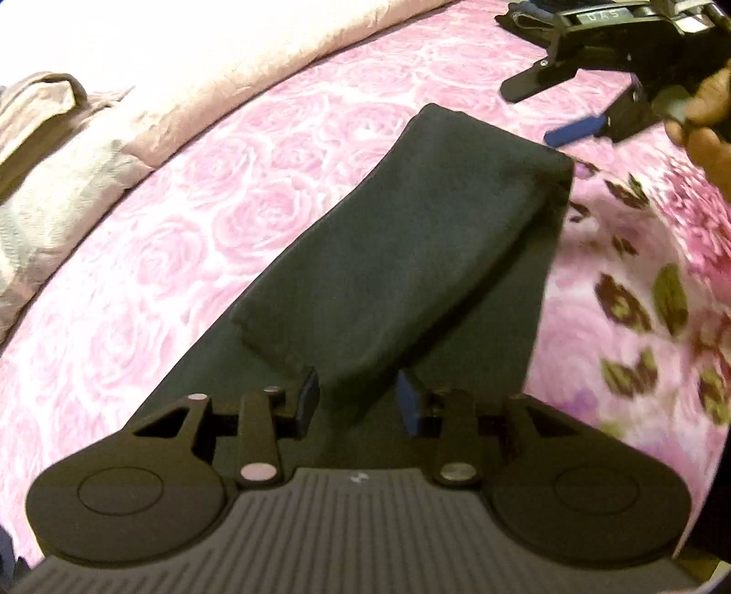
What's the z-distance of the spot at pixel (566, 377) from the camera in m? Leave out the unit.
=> 0.20
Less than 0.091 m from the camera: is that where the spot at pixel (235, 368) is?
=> Nope
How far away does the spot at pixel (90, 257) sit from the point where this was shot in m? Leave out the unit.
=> 0.34
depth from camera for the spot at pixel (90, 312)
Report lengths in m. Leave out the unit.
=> 0.30
